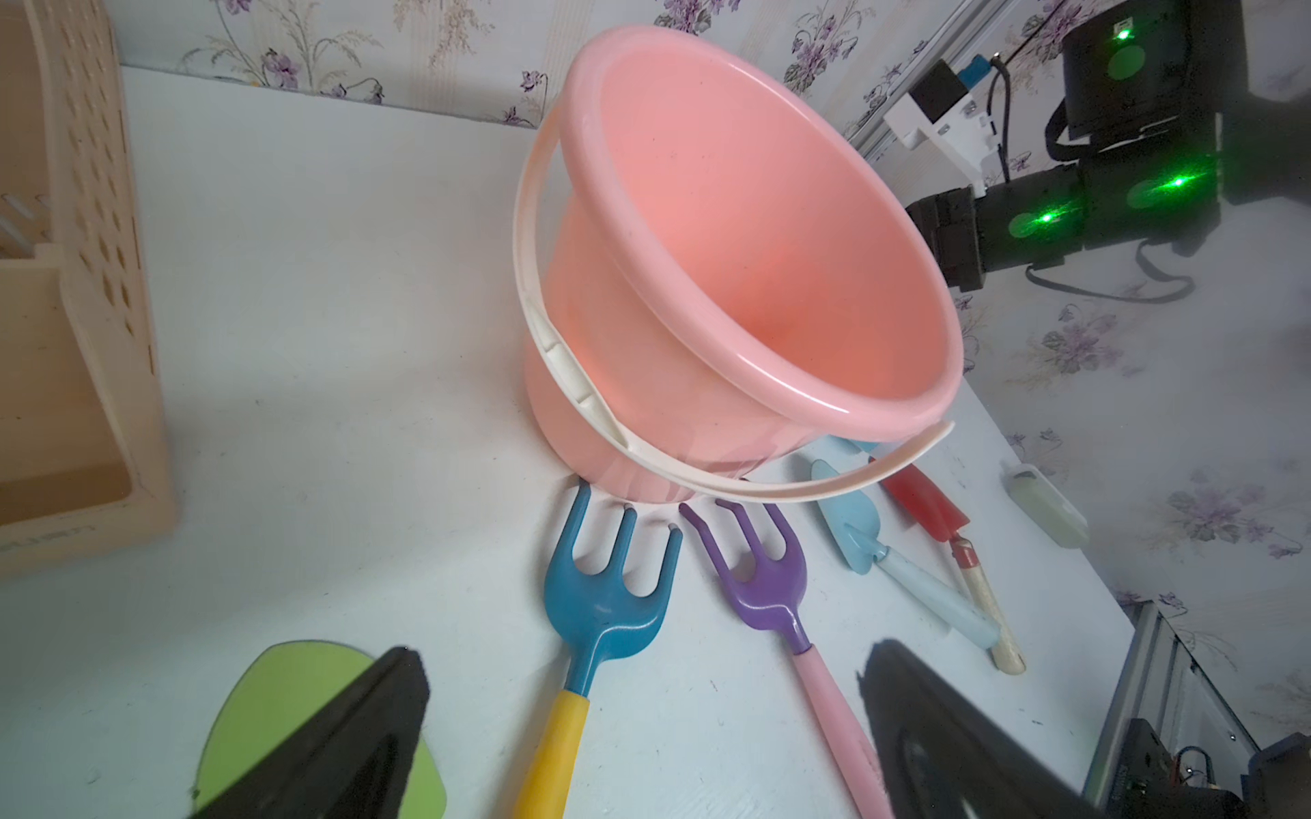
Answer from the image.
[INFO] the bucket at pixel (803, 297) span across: 9 inches.
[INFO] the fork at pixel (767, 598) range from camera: 12 inches.
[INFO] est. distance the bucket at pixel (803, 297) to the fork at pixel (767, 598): 8 inches.
